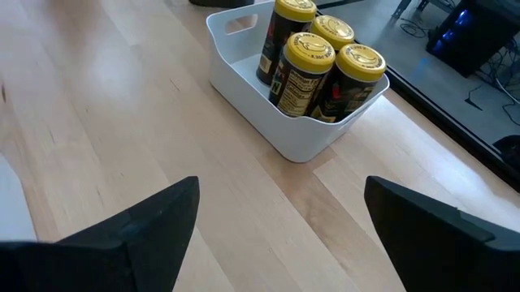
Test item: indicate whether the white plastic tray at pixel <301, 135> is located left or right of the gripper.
I'm going with right.
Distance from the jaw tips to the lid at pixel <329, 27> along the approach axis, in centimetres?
Approx. 21.0 centimetres.
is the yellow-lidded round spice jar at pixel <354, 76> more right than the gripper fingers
Yes.
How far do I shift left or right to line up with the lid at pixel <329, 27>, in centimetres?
Maybe 6.3 centimetres to the right.
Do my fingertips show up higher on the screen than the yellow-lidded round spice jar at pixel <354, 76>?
No.
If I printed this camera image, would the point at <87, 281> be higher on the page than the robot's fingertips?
No.
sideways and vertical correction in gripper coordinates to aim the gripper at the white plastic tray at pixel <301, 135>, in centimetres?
The in-plane displacement from the gripper axis to the white plastic tray at pixel <301, 135> amounts to 3.0 centimetres to the right and 2.7 centimetres down.
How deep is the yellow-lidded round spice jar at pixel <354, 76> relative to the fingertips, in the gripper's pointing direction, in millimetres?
Close to 165 millimetres.
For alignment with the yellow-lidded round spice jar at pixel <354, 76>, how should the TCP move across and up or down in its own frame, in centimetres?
The gripper should go 8.0 centimetres to the right and 2.9 centimetres up.
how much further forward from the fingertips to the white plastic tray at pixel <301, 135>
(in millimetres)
Looks like 155 millimetres.
